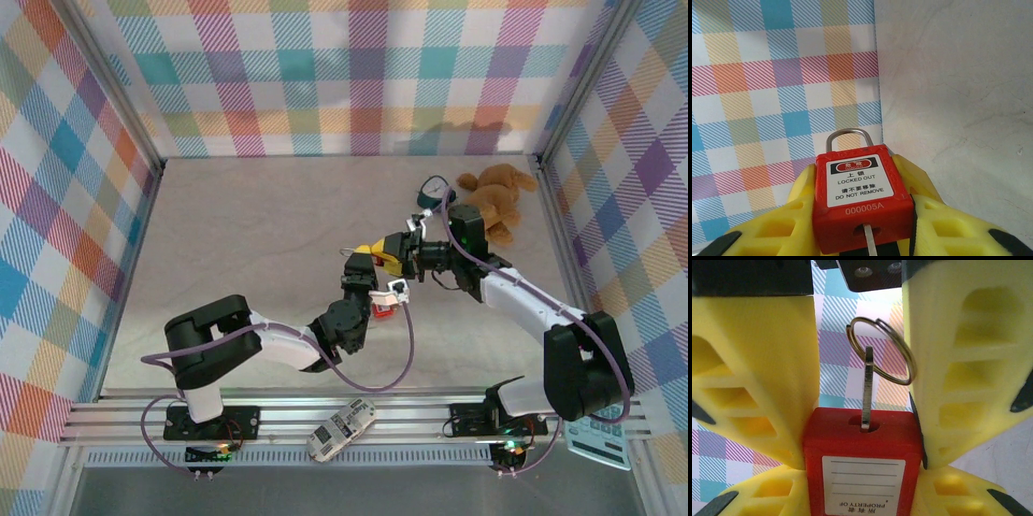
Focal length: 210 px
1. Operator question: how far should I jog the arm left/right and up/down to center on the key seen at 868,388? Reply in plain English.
0.2 cm right and 4.1 cm up in the end effector's frame.
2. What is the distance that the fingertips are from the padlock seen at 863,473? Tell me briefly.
Estimated at 2.7 cm.
